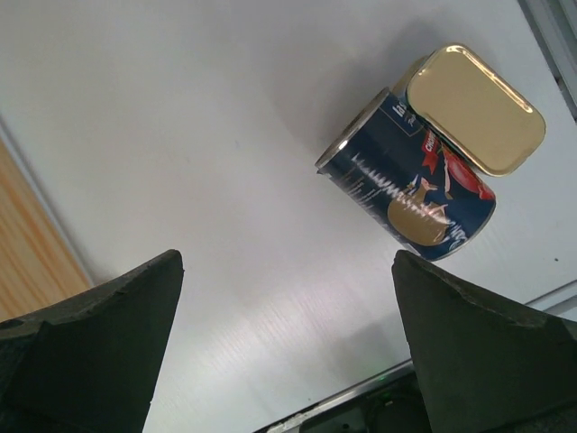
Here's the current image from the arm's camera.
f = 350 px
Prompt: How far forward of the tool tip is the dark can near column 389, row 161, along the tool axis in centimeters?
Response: 8.7

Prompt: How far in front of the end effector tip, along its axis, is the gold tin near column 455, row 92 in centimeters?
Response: 12.9

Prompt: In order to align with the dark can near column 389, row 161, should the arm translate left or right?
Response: right

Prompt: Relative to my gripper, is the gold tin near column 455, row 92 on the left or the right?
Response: right

